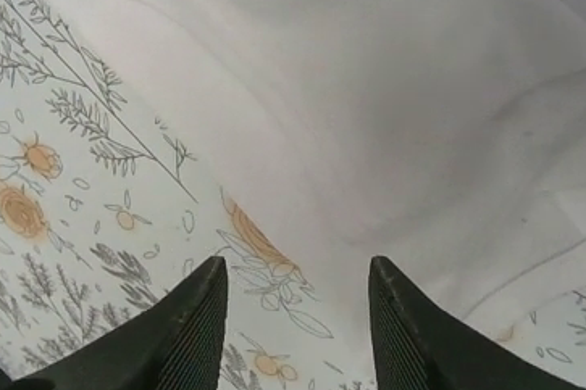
Measured along the approach axis, the fingertips are short of the white cloth at (393, 29) by 82 mm.
The horizontal offset in the image from the tool tip to the white cloth at (393, 29) is 29 mm to the right.
